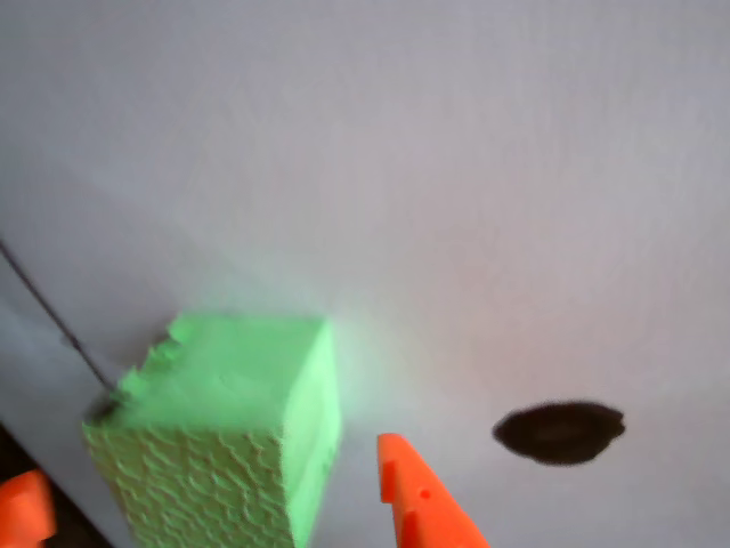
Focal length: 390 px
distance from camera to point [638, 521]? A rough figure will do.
around 8 cm

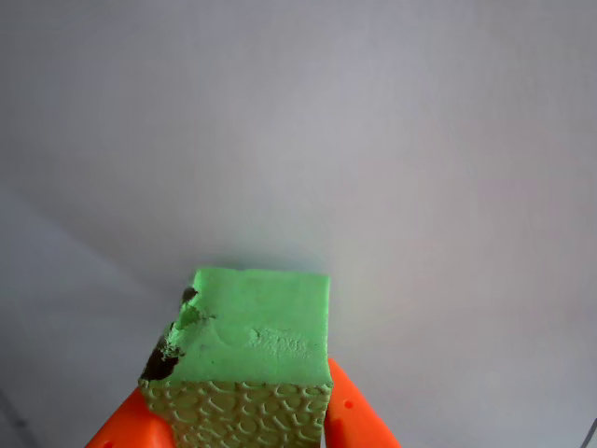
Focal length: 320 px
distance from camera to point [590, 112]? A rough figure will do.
around 7 cm

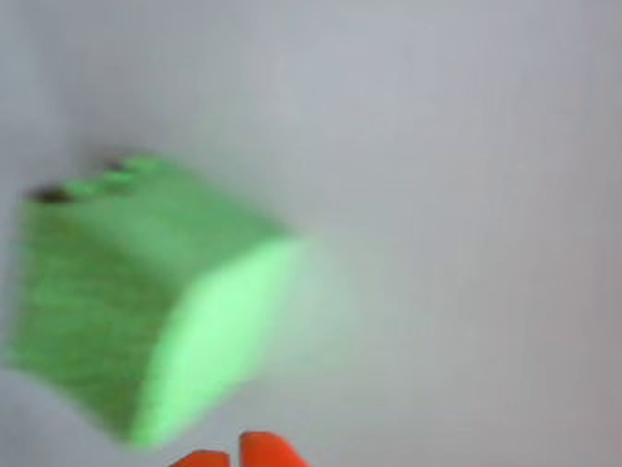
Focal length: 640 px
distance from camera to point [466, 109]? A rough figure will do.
around 9 cm

